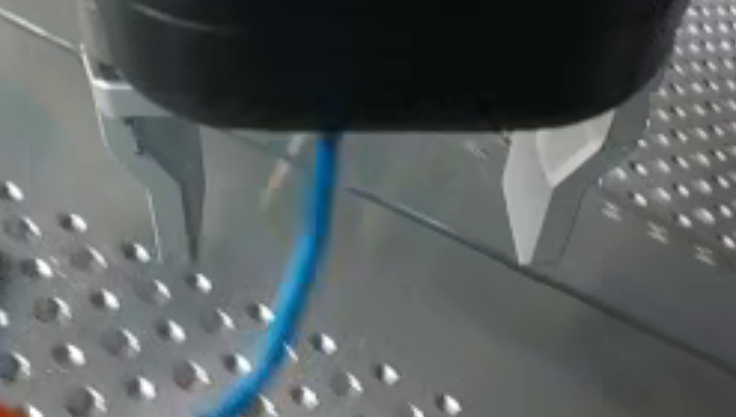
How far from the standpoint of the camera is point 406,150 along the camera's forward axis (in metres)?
0.338

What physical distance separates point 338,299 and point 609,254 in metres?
0.121

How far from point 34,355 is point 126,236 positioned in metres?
0.048

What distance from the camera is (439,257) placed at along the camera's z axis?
0.306m

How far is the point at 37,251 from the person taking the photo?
24.2 centimetres

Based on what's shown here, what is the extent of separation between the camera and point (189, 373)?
0.780ft

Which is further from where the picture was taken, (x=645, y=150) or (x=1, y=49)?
(x=645, y=150)

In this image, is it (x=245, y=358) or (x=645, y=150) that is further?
(x=645, y=150)

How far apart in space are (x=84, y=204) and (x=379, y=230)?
97mm

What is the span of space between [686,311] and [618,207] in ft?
0.163

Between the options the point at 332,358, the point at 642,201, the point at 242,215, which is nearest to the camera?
the point at 332,358

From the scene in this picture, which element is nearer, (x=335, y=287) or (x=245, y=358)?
(x=245, y=358)

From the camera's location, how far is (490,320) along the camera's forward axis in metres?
0.296

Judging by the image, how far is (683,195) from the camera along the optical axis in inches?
15.45

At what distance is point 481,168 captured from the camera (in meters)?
0.349

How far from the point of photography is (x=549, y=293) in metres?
0.316

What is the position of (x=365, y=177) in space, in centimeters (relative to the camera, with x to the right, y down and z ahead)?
(-0.1, -1.1, 31.8)

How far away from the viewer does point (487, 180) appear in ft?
1.135

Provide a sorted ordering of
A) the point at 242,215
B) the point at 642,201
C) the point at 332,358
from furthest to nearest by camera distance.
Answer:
1. the point at 642,201
2. the point at 242,215
3. the point at 332,358

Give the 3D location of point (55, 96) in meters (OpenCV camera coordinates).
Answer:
(-0.100, -0.036, 0.284)

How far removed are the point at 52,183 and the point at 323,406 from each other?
10.2 centimetres

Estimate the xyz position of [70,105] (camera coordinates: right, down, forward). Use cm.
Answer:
(-9.5, -3.3, 28.3)

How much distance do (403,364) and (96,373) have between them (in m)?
0.090
